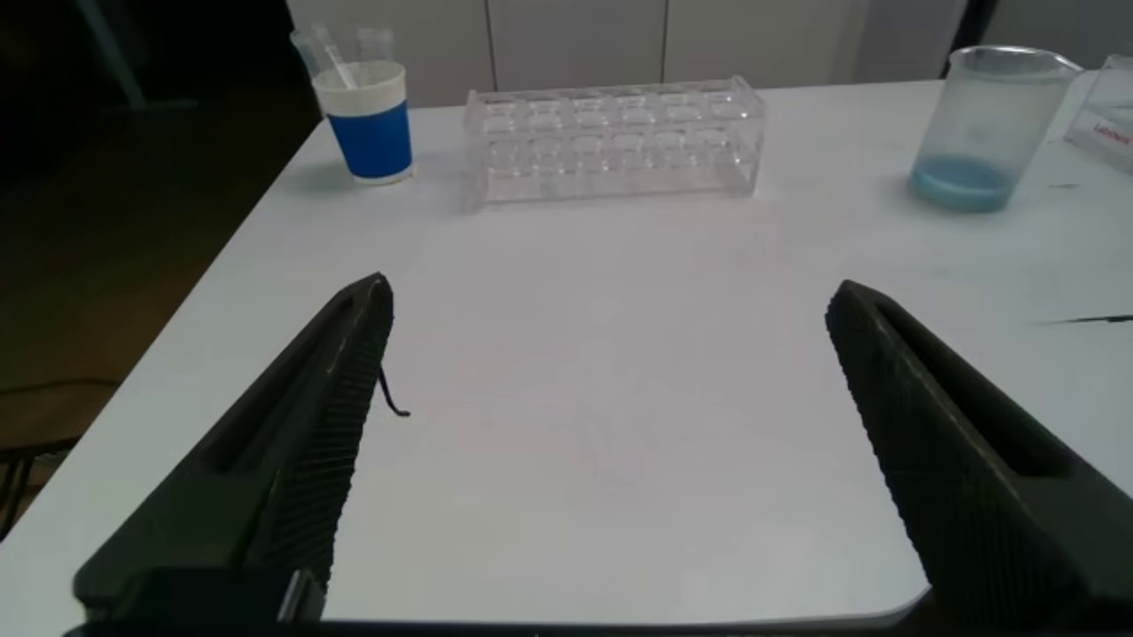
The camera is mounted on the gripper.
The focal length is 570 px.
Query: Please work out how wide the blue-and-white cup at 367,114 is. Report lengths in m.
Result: The blue-and-white cup at 367,114: about 0.063 m.
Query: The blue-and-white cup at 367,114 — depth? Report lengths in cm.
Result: 47.7 cm or so.
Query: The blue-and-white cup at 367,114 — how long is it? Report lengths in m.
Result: Estimated 0.105 m.
